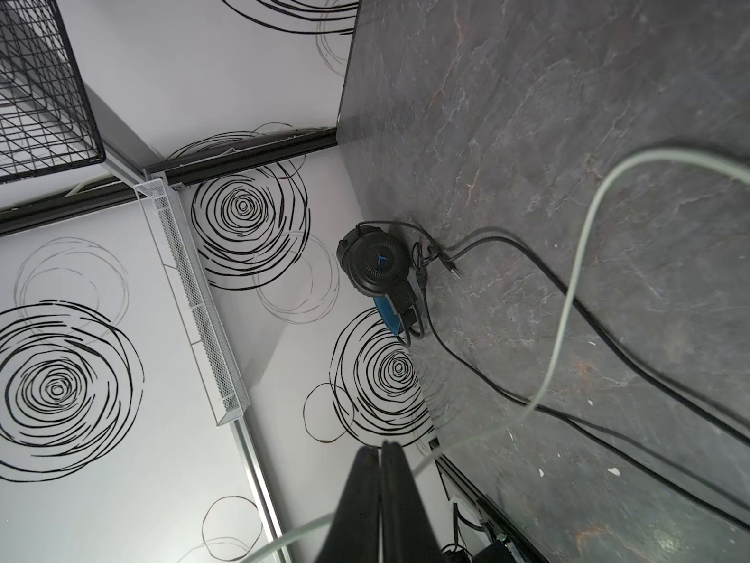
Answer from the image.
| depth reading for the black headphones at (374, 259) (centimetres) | 49.1 |
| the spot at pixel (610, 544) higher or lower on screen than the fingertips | lower |
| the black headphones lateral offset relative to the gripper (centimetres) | left: 0.1 |
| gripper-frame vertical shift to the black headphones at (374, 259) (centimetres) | down: 11.1 |
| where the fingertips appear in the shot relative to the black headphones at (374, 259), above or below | below |
